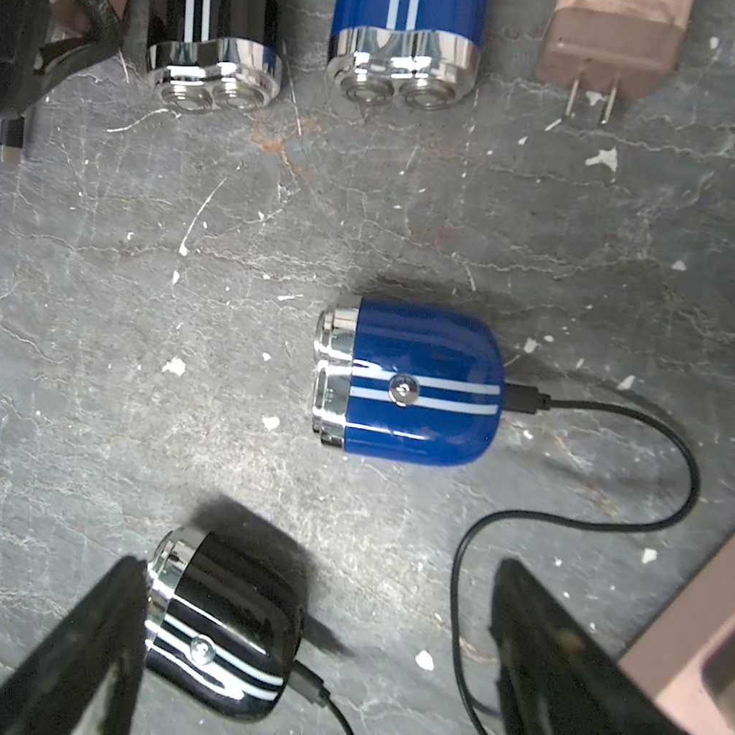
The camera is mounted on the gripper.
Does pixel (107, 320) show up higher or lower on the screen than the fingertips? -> Higher
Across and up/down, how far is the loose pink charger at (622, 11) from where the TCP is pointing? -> Right 9.8 cm, then up 9.6 cm
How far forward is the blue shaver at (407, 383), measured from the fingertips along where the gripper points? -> Approximately 7.9 cm
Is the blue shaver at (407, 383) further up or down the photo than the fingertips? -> Up
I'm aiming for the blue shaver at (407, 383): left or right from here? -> Right
